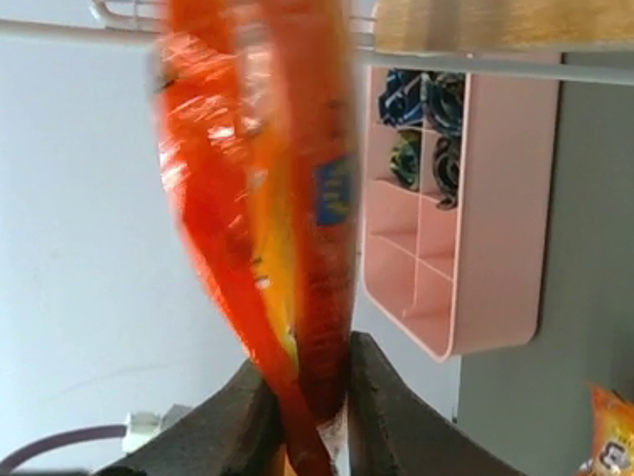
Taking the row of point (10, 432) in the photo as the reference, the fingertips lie above it.
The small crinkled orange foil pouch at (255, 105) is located 6.3 centimetres from the end effector's fingertips.
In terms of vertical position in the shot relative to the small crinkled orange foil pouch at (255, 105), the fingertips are further down.
